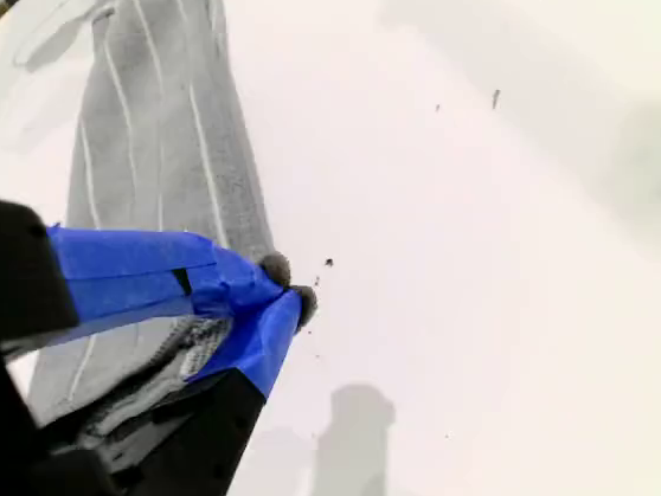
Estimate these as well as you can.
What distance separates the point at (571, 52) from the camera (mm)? ~165 mm
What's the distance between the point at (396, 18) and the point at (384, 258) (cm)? ~10.3 cm
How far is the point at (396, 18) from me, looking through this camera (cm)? ~21.2 cm
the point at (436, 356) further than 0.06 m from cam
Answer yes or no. yes
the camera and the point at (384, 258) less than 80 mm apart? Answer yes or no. no
